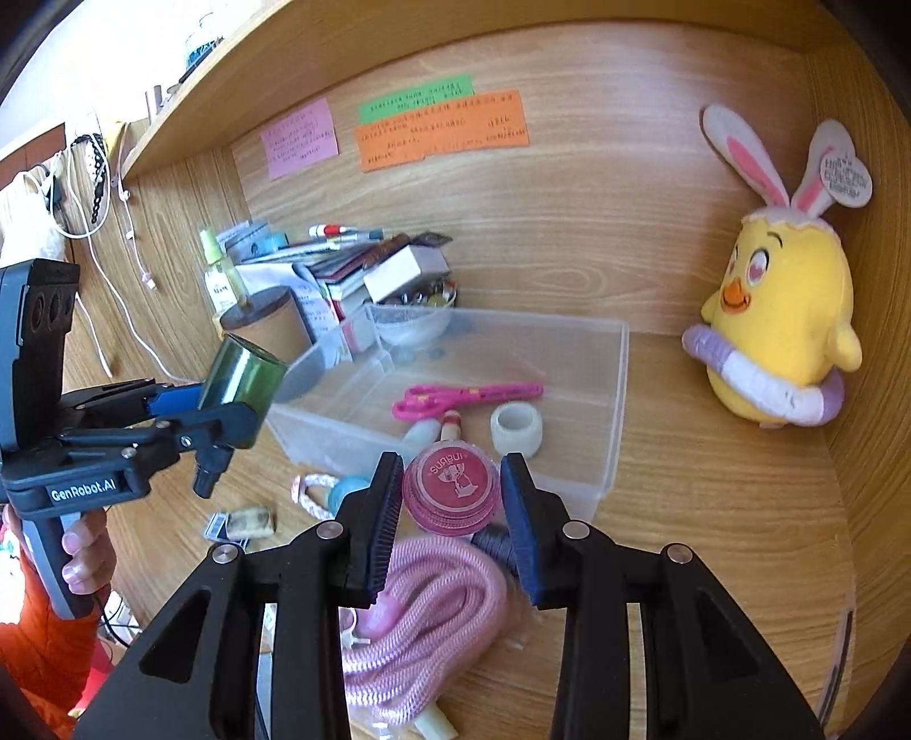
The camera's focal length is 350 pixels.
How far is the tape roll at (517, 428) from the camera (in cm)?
25.6
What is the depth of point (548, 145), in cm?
28.4
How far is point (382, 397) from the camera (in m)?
0.352
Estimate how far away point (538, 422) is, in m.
0.245
